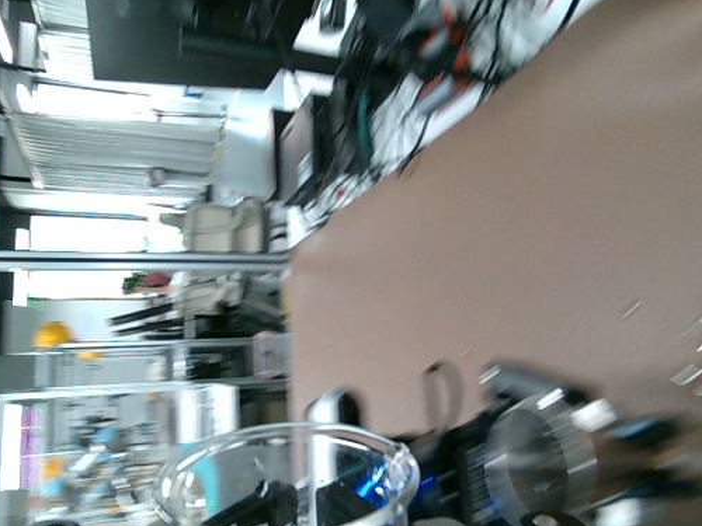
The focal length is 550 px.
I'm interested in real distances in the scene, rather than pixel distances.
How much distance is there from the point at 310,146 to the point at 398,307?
0.44 m

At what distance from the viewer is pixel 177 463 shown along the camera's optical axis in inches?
4.91

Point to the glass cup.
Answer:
(287, 525)

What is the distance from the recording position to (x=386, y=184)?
88.4cm

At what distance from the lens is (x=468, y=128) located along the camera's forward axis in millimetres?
673

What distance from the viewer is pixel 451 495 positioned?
1.112 feet

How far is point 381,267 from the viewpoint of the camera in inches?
35.40

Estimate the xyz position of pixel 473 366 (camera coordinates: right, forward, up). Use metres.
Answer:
(0.148, 0.651, -0.125)

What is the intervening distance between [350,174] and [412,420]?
1.515 ft

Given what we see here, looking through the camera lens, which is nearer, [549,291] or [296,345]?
[549,291]

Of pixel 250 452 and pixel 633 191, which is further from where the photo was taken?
pixel 633 191

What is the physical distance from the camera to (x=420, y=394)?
76.8cm

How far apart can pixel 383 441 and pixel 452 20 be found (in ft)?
2.17

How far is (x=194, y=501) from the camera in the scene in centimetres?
12.1

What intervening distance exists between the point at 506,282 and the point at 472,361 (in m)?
0.11

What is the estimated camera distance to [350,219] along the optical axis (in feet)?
3.38

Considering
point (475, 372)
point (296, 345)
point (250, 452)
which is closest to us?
point (250, 452)

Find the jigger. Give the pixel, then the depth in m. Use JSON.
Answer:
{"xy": [541, 460], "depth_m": 0.251}

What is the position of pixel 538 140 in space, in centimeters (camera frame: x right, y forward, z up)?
(19.0, 55.7, 12.4)
